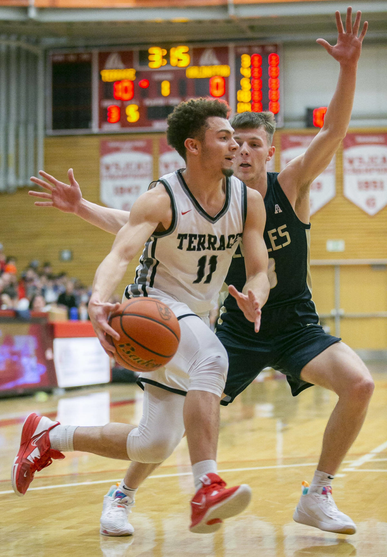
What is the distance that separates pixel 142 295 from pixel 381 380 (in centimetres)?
1085

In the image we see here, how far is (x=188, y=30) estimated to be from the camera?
17.3 m

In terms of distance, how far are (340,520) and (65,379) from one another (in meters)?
8.49

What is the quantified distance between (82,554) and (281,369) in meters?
1.48

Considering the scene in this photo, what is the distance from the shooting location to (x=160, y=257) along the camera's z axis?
10.9 feet

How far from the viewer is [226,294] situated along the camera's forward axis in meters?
4.26

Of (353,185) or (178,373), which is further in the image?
(353,185)

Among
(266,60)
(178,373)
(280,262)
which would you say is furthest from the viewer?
(266,60)

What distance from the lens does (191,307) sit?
3363mm

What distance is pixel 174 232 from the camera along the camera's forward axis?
10.6 feet

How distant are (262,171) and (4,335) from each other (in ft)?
22.4

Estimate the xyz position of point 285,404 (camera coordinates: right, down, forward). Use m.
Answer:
(1.36, 1.85, 9.73)

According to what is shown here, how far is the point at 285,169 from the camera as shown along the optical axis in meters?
3.86

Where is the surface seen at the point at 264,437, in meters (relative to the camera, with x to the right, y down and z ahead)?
(0.72, 1.61, 6.68)

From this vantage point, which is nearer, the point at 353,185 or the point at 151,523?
the point at 151,523

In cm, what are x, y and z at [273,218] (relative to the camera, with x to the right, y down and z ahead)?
(47, -35, 381)

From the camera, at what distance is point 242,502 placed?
2.63 m

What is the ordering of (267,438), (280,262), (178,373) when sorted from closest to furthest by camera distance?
(178,373) → (280,262) → (267,438)

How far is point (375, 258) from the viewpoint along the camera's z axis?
17656 mm

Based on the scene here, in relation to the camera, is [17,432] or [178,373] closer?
[178,373]

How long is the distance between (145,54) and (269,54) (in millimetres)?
3204

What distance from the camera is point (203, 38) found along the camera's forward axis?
58.1 feet

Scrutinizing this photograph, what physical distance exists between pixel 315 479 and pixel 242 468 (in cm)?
168
